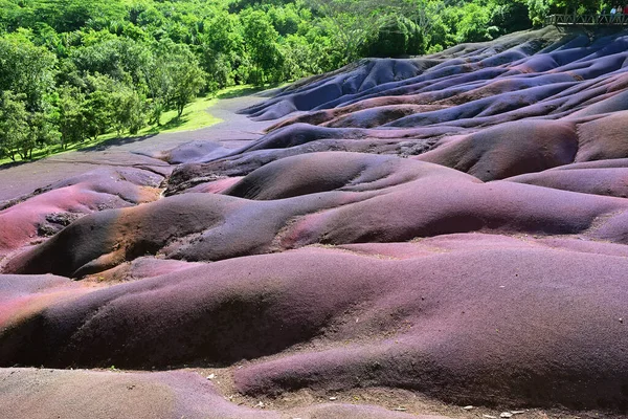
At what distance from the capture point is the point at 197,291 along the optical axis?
11.6m

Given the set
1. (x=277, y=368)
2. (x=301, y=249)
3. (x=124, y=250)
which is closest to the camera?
(x=277, y=368)

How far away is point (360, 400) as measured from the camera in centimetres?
797

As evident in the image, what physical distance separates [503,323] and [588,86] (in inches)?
1235

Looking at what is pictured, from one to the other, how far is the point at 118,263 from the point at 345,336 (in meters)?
10.2

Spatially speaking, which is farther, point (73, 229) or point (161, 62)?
point (161, 62)

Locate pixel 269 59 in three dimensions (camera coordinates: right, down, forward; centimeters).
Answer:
(-604, -2038, 6994)

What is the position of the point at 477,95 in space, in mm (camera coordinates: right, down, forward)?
(13121, -9097, 41281)

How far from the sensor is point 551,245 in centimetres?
1286

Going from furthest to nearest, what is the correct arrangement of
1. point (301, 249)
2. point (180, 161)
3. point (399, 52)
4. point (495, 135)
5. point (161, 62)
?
point (399, 52) → point (161, 62) → point (180, 161) → point (495, 135) → point (301, 249)

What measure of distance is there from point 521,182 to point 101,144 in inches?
1444

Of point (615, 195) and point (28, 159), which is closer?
point (615, 195)

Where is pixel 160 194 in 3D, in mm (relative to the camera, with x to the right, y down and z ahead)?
(-8833, -874, 29688)

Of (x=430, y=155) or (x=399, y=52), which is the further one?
(x=399, y=52)

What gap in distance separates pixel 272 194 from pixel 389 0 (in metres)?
47.4

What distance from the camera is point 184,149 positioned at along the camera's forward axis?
37.7m

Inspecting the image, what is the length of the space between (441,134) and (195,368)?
23338 mm

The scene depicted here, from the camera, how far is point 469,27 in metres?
71.8

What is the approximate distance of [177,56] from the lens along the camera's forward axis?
2243 inches

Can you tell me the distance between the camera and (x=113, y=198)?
27156mm

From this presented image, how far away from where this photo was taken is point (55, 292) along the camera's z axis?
14258 millimetres

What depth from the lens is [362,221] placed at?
602 inches

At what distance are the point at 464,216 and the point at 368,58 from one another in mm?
50577
